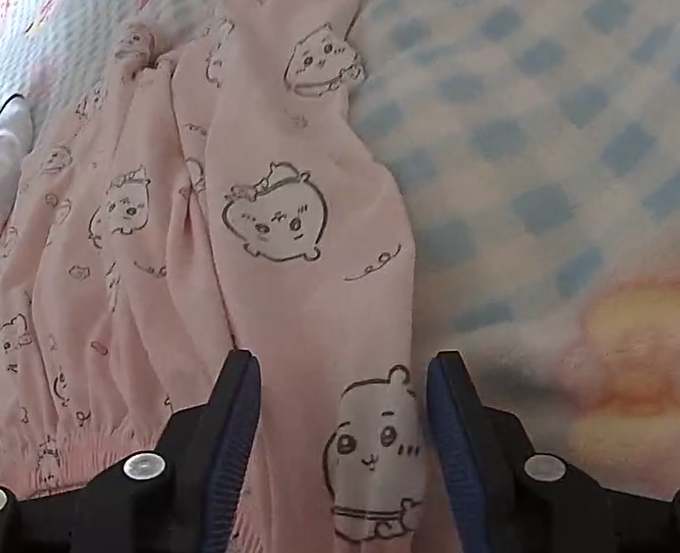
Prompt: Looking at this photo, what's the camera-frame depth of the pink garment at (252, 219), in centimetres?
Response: It's roughly 18.8 cm from the lens.

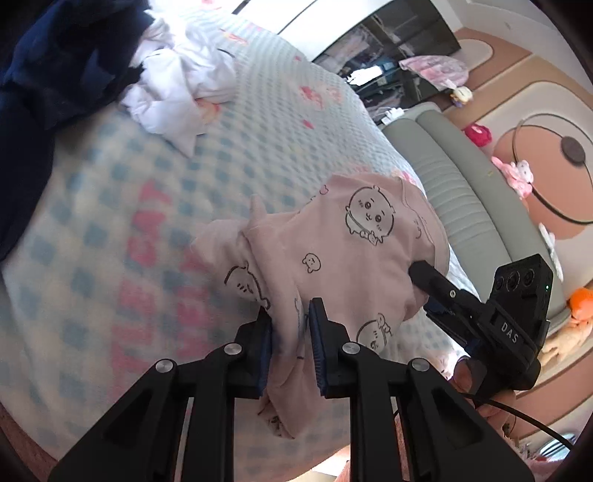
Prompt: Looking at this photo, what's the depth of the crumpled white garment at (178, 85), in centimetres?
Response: It's roughly 17.6 cm from the lens.

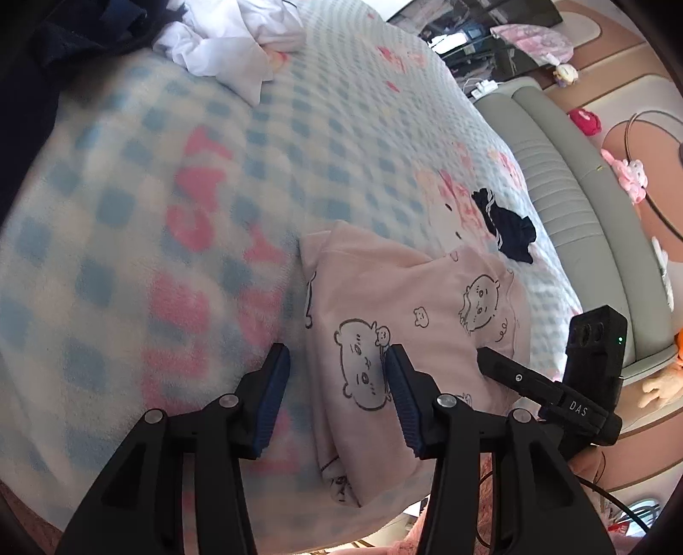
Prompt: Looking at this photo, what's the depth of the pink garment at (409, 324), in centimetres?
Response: It's roughly 13.0 cm from the lens.

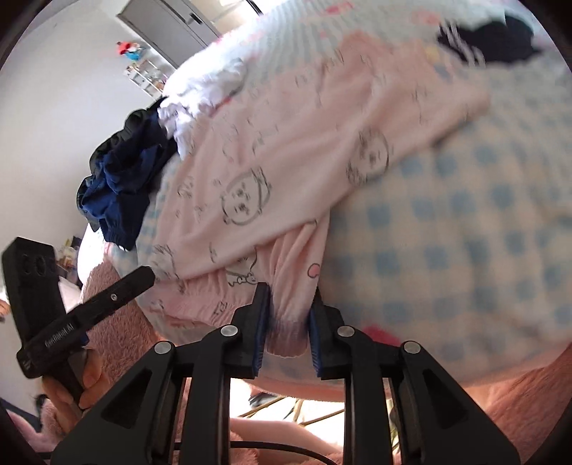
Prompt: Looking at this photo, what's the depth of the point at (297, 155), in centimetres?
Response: It's roughly 16.0 cm from the lens.

